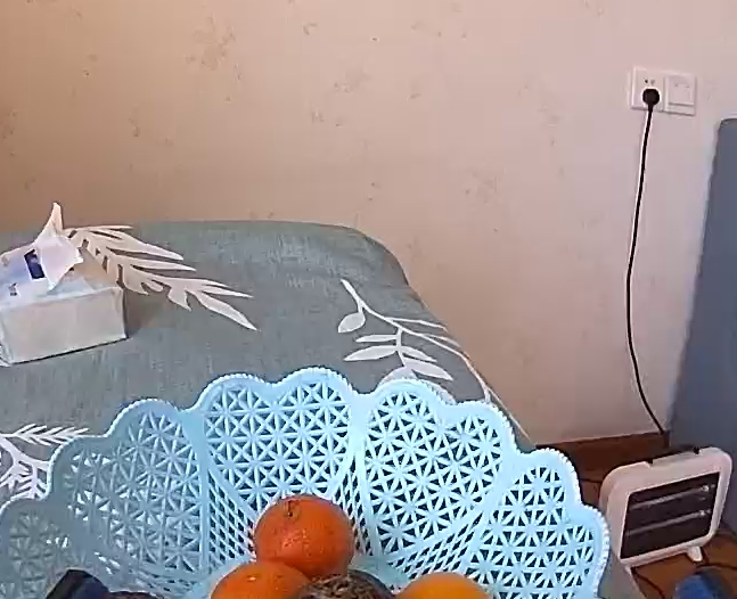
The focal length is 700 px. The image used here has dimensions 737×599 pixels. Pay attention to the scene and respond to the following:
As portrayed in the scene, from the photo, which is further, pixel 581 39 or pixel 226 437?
pixel 581 39

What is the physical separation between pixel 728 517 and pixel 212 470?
1.431 m

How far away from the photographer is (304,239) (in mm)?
647

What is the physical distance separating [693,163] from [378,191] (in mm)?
724

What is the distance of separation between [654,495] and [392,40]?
0.998m

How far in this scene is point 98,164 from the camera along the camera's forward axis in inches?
47.90

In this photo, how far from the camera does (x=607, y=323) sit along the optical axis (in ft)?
5.035

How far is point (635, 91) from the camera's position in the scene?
4.495 ft

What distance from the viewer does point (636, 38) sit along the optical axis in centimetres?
133.1

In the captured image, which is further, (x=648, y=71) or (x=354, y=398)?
(x=648, y=71)

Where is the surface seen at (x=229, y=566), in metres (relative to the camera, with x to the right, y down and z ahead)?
(-0.060, 0.112, 0.277)

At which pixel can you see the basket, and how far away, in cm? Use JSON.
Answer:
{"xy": [485, 500], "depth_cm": 27.2}

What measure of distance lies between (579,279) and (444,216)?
0.344m

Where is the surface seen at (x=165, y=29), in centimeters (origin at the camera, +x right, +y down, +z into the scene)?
(-36.3, -49.5, 116.7)

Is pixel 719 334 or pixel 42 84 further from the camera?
pixel 719 334

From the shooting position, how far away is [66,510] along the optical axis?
0.252 metres

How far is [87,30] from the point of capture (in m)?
1.135

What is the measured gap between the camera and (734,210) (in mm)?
1401
